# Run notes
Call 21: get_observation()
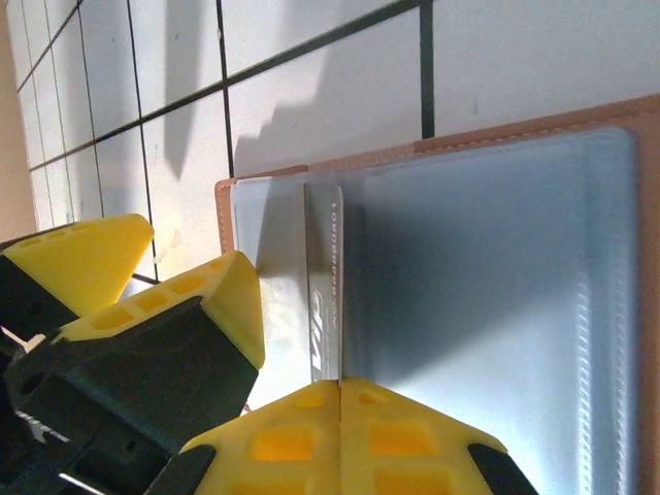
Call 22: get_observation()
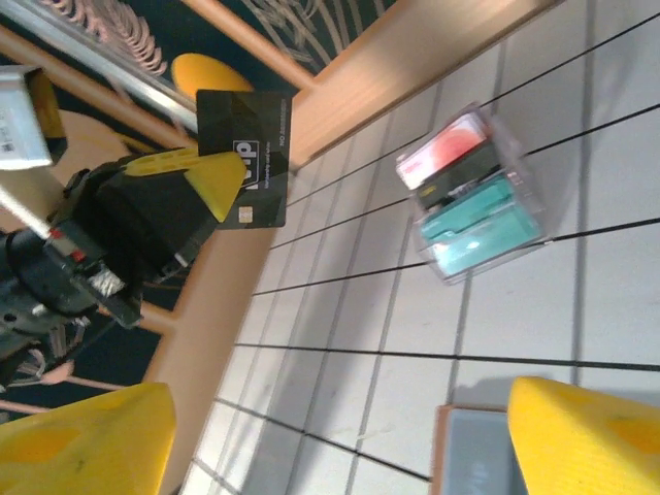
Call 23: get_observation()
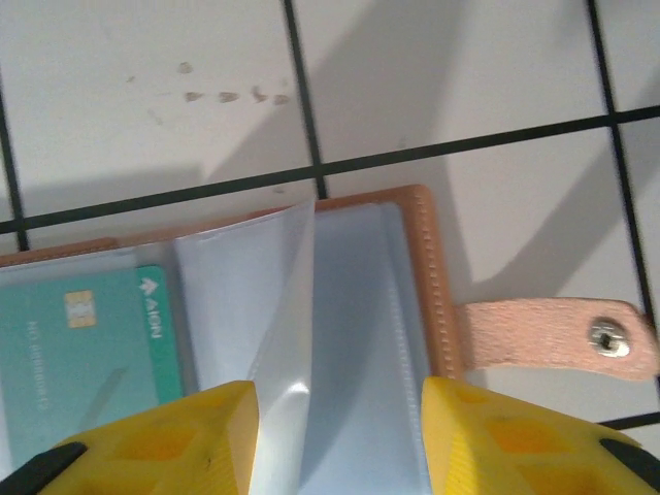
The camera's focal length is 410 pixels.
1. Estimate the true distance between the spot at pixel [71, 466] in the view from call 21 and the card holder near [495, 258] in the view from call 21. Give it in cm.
roughly 11.5 centimetres
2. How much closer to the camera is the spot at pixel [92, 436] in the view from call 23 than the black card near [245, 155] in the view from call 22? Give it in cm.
17.5 centimetres
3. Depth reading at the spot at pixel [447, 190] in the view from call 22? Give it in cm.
roughly 38.0 centimetres
